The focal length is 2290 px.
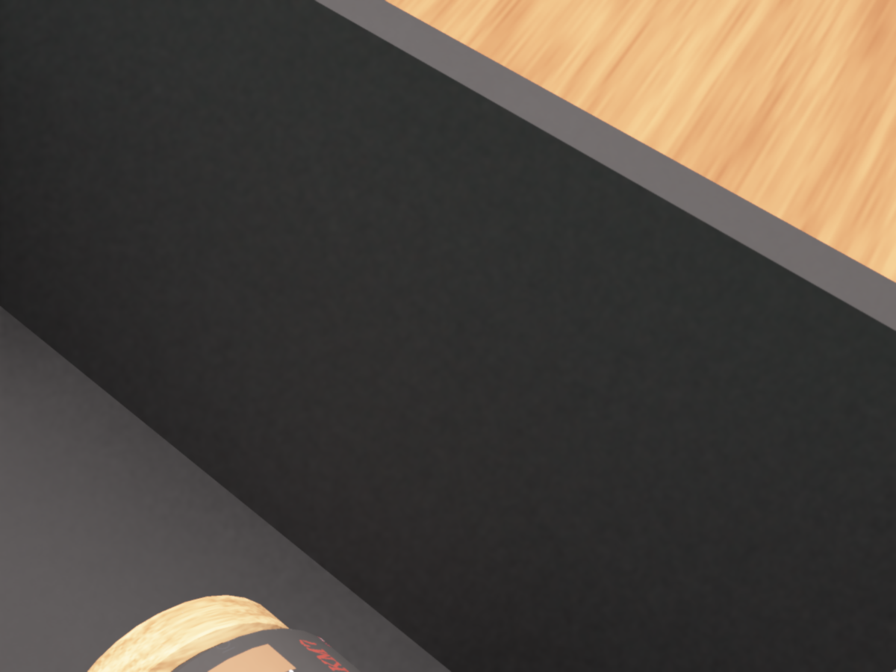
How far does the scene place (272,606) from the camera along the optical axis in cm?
57.0

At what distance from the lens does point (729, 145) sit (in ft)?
2.435

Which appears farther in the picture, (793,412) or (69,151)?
(69,151)

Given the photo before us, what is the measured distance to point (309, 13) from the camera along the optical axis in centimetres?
47.7

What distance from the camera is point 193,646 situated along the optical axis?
1.524 ft

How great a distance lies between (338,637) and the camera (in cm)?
56.1

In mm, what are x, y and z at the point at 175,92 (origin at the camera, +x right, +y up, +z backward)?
(-64, 57, -536)

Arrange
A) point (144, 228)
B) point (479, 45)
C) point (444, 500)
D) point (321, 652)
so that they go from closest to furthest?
point (321, 652)
point (444, 500)
point (144, 228)
point (479, 45)

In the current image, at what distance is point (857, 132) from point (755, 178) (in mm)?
45

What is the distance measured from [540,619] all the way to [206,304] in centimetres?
12.4

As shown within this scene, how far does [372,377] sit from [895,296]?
164mm

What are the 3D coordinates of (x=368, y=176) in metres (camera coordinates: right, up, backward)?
(-0.017, 0.034, -0.486)

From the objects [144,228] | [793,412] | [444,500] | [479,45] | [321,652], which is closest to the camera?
[793,412]

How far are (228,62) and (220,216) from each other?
0.047 m

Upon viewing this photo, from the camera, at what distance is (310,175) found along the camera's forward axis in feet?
1.654

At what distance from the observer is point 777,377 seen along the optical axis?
0.408 m

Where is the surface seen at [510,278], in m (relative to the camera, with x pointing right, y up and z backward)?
(0.013, 0.012, -0.460)

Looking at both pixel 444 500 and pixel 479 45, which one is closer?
pixel 444 500

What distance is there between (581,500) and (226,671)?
0.267 ft

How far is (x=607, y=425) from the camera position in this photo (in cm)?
45.5

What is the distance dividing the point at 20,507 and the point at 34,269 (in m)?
0.076

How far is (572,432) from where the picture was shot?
1.530 ft
